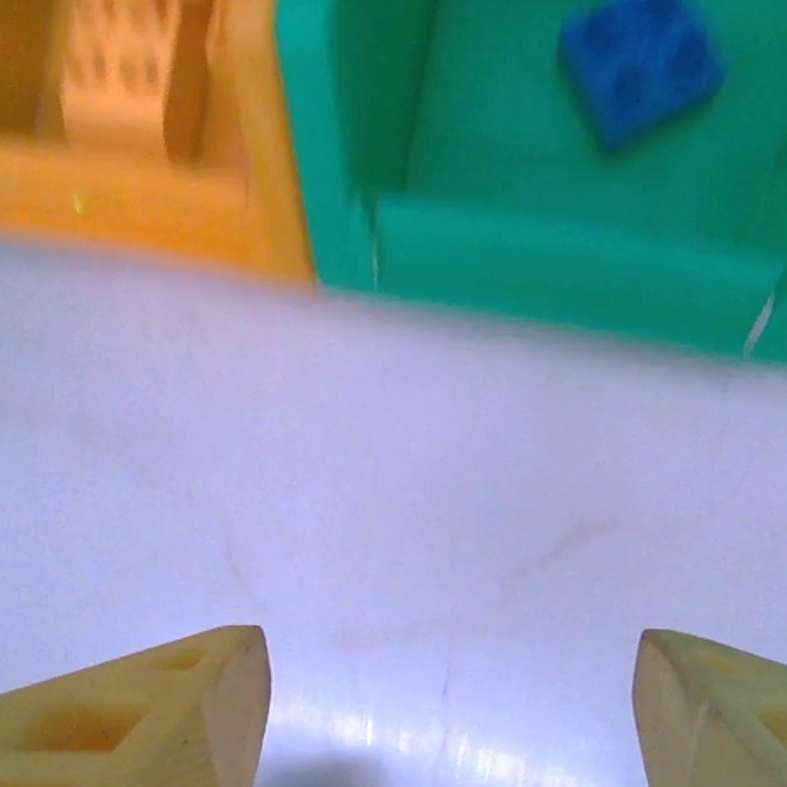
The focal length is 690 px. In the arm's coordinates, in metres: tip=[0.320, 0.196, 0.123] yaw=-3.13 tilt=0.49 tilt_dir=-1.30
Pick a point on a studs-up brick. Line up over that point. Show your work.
Studs-up brick: pixel (136, 56)
Where the gripper would land: (500, 535)
Error right in the picture ≈ -0.099 m
Error up in the picture ≈ 0.133 m
Picture right, in the arm's axes = (cos(yaw), sin(yaw)) = (cos(-3.13), sin(-3.13)) = (-1.000, -0.012)
Picture up, in the arm's axes = (-sin(yaw), cos(yaw)) = (0.012, -1.000)
Move = error right × picture right + error up × picture up = -0.099 × (-1.000, -0.012) + 0.133 × (0.012, -1.000) = (0.101, -0.132) m
Goal = tip + move = (0.320, 0.196) + (0.101, -0.132) = (0.421, 0.064) m
Distance to move = √(0.101² + (-0.132)²) = 0.166 m
Lined up to begin with (within 0.02 m)? 0.166 ≥ 0.02, so no
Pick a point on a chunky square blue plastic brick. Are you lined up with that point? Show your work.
Chunky square blue plastic brick: pixel (641, 61)
Where the gripper would land: (500, 535)
Error right in the picture ≈ 0.035 m
Error up in the picture ≈ 0.122 m
Picture right, in the arm's axes = (cos(yaw), sin(yaw)) = (cos(-3.13), sin(-3.13)) = (-1.000, -0.012)
Picture up, in the arm's axes = (-sin(yaw), cos(yaw)) = (0.012, -1.000)
Move = error right × picture right + error up × picture up = 0.035 × (-1.000, -0.012) + 0.122 × (0.012, -1.000) = (-0.034, -0.122) m
Goal = tip + move = (0.320, 0.196) + (-0.034, -0.122) = (0.286, 0.074) m
Distance to move = √((-0.034)² + (-0.122)²) = 0.127 m
Lined up (within 0.02 m)? 0.127 ≥ 0.02, so no
